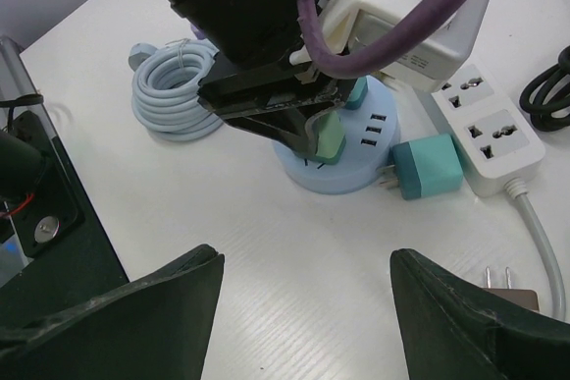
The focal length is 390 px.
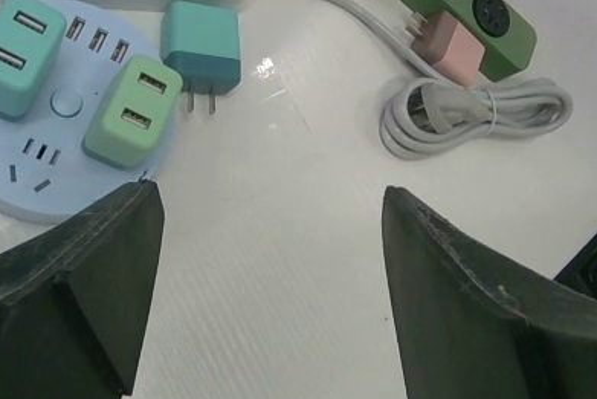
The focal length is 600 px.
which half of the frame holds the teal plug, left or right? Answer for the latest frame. Left
